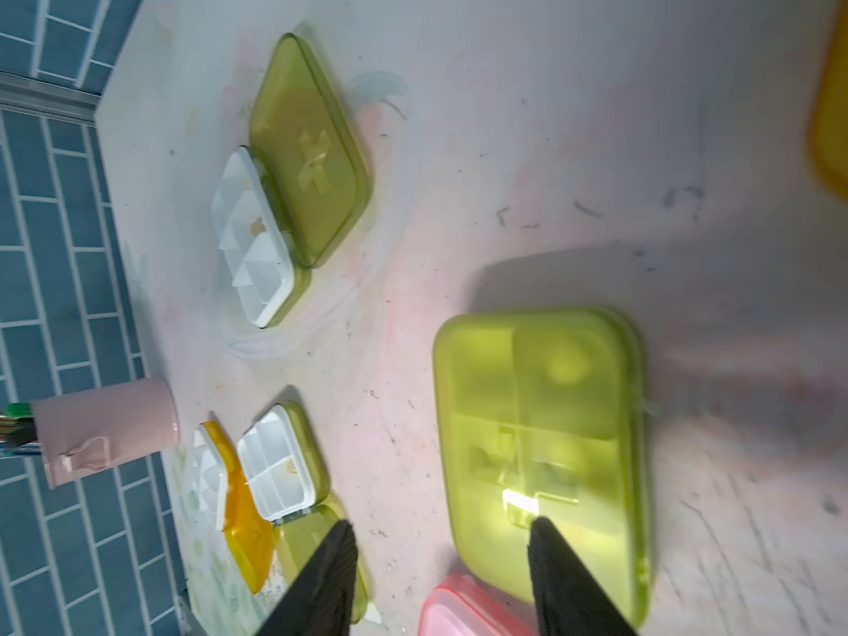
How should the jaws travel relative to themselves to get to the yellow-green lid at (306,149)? Left: 2.7 inches, up: 3.2 inches, forward: 5.8 inches
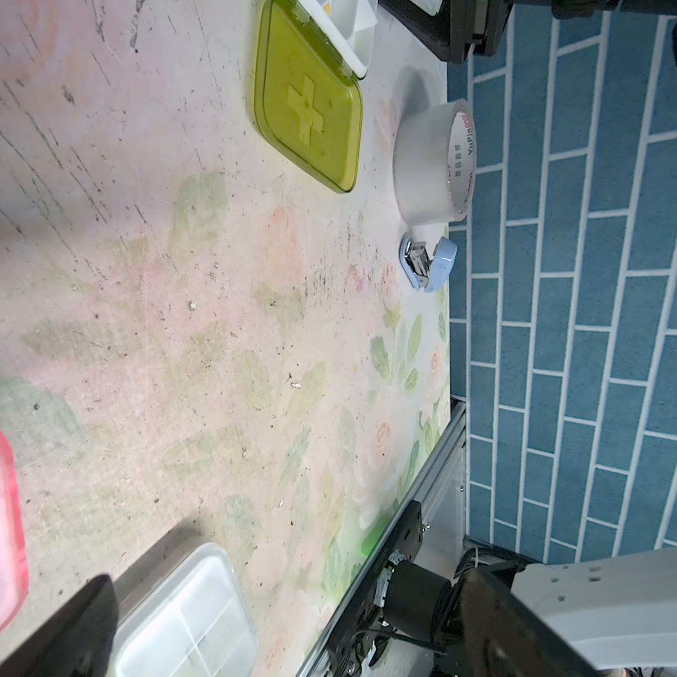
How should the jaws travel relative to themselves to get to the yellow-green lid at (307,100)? Right: 0.4 inches, up: 4.6 inches, forward: 8.4 inches
